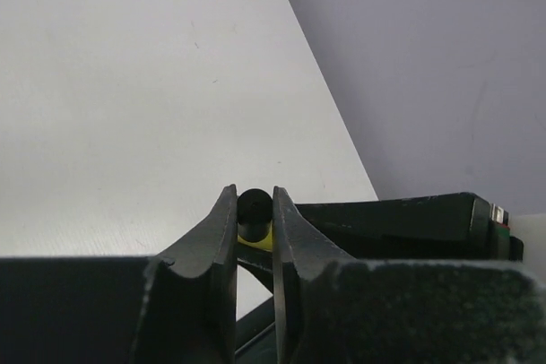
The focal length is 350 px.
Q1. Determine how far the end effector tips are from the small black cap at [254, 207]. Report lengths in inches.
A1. 0.5in.

